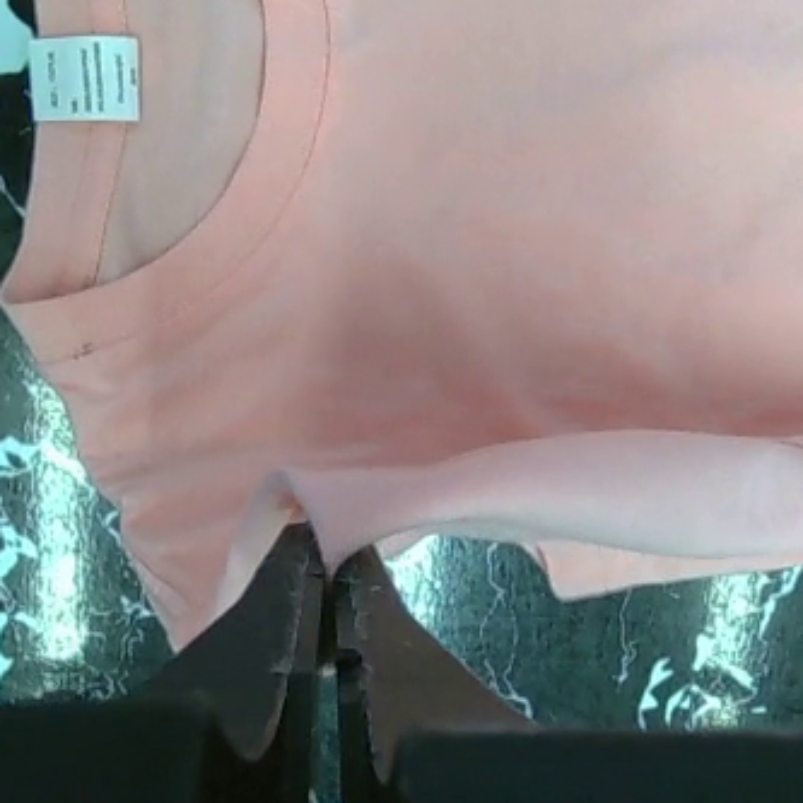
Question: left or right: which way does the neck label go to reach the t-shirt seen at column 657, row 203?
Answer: right

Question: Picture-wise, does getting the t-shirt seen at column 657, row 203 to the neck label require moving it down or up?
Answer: up

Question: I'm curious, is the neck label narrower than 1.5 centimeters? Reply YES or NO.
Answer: NO.

